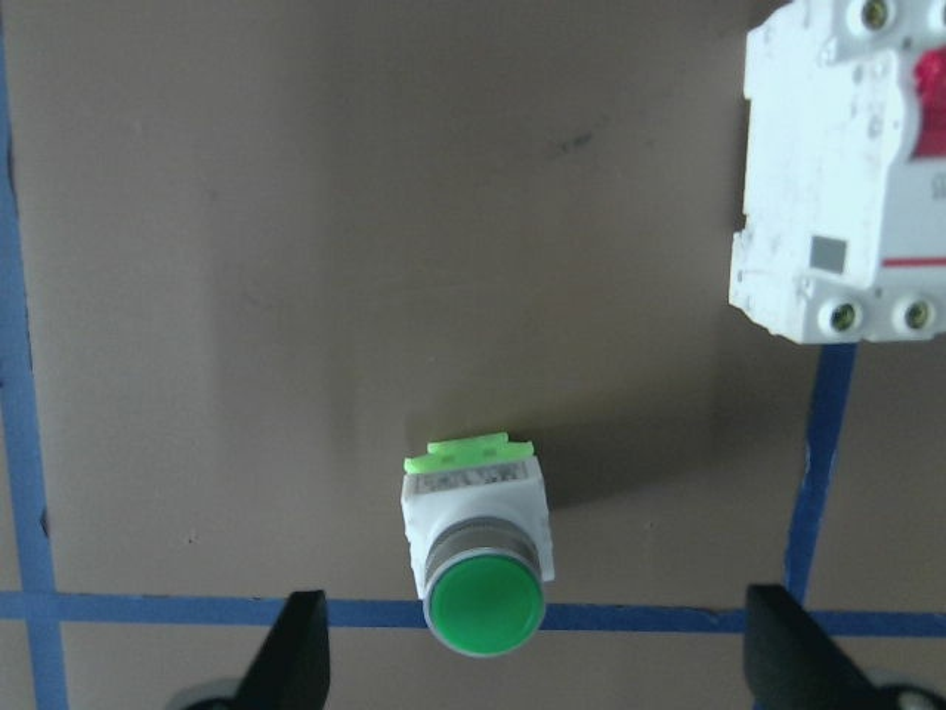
What distance separates the button at pixel (476, 546) from the breaker at pixel (846, 169)? In centimeters, please. Reply in plain English.
Answer:
Measured point to point, the button at pixel (476, 546) and the breaker at pixel (846, 169) are 11.4 centimeters apart.
The button at pixel (476, 546) — how wide is it in reality? In centimeters, please. Reply in plain English.
Answer:
Measured across, the button at pixel (476, 546) comes to 3.7 centimeters.
